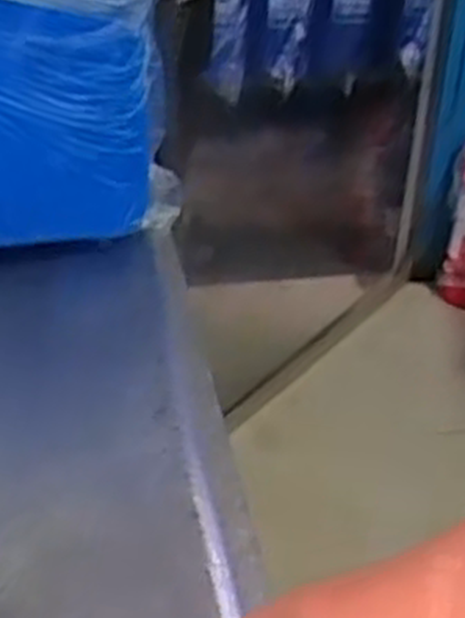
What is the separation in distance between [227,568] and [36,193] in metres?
0.448

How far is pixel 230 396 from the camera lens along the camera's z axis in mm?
2180

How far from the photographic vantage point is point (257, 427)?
2.170 meters

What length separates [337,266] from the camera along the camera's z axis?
2874mm

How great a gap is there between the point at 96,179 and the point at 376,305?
159.2 centimetres

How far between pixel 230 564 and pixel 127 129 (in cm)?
45.4

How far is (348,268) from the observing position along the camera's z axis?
2848 mm

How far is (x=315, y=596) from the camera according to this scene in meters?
0.394

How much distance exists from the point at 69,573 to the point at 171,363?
0.219m

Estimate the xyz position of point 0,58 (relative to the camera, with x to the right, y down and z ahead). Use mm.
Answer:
(-201, -215, 892)

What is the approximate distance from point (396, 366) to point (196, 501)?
150.1 centimetres

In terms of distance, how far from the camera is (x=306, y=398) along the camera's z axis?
2198 mm

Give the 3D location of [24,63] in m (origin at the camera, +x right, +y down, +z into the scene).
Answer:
(-0.182, -0.213, 0.902)

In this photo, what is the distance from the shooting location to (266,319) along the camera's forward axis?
238.3cm

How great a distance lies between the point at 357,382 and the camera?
2220mm

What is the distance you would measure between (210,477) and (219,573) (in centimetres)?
9.4

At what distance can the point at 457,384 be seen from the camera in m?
2.216

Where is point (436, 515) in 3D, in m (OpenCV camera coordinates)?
(0.437, 0.446, 2.187)
